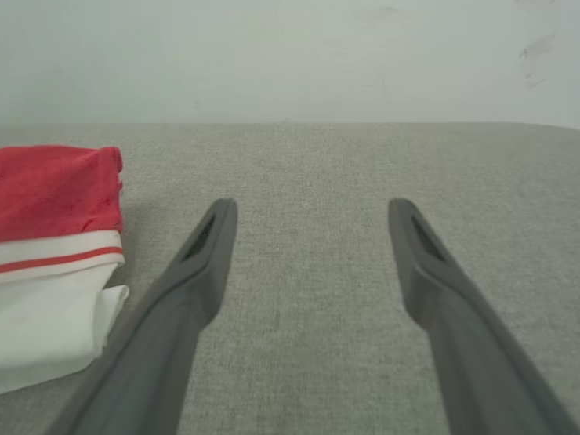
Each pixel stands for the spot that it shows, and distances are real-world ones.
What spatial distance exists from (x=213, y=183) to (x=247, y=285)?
3.88 inches

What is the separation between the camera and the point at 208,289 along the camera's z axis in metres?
0.084

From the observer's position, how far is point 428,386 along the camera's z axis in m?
0.156

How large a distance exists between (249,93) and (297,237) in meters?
0.375

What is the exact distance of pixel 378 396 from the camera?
0.503 feet

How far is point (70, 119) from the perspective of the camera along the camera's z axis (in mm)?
577

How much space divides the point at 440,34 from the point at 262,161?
1.130 ft

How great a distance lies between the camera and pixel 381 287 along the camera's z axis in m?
0.194

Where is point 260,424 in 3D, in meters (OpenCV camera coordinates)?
(-0.011, 0.077, 0.147)

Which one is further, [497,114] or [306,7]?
[497,114]

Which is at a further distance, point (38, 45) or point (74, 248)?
point (38, 45)

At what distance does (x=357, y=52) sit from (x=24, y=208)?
1.449 feet

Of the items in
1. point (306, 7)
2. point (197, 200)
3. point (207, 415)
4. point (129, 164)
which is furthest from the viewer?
point (306, 7)

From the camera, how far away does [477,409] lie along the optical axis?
0.202 feet

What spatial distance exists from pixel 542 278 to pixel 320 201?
133 millimetres

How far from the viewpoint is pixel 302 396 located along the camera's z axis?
15.4cm

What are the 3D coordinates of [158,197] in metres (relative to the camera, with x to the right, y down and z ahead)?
(-0.087, -0.014, 0.258)

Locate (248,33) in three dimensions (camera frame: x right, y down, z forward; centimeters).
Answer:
(-5.6, -24.3, 48.8)

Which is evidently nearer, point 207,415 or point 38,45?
point 207,415

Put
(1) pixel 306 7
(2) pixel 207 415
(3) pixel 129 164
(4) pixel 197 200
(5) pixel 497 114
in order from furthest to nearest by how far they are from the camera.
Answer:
(5) pixel 497 114, (1) pixel 306 7, (3) pixel 129 164, (4) pixel 197 200, (2) pixel 207 415

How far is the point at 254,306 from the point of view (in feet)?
0.613

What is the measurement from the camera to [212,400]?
0.154 metres

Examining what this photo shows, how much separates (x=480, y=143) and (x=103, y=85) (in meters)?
0.502
